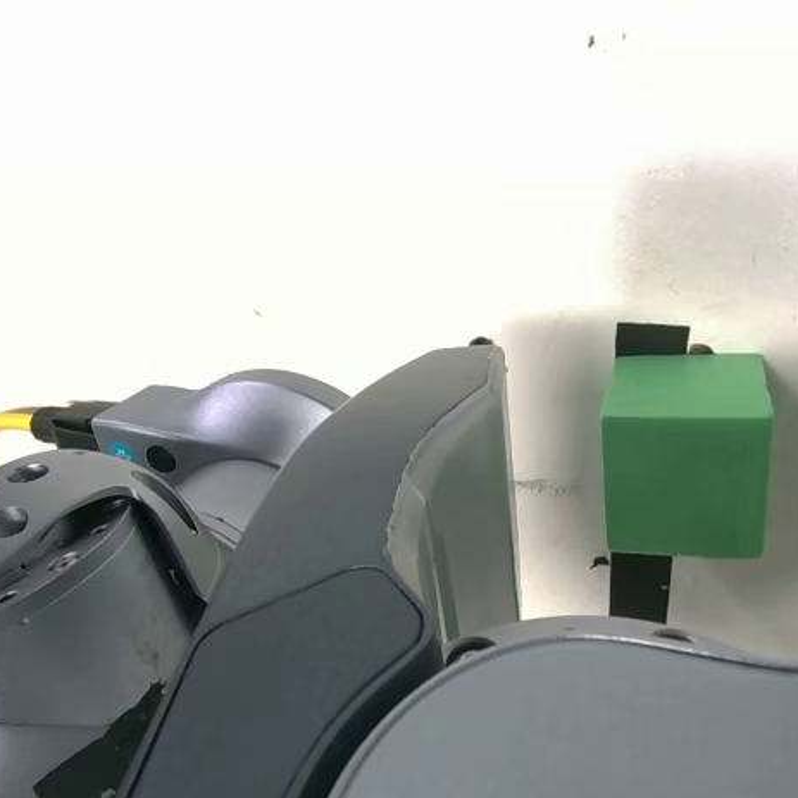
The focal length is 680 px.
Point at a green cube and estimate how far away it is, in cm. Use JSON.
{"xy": [686, 421], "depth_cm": 15.7}
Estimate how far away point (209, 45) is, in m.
0.189
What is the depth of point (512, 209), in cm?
18.6
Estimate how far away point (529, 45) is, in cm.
16.7
